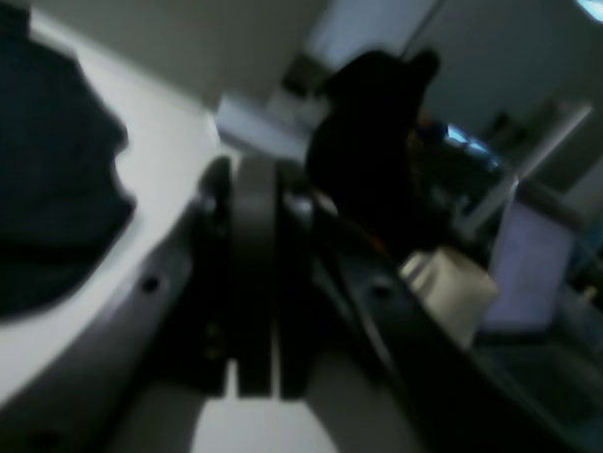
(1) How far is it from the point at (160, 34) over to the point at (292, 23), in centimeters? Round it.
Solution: It comes to 20 centimeters.
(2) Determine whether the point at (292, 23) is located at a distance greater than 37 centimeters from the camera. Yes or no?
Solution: yes
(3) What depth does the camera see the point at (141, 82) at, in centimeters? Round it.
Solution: Approximately 78 centimeters.
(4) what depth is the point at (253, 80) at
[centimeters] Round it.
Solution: I'd estimate 86 centimeters.
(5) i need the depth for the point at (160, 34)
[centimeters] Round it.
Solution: The depth is 79 centimeters.
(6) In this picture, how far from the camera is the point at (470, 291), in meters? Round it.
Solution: Roughly 0.60 meters from the viewpoint.
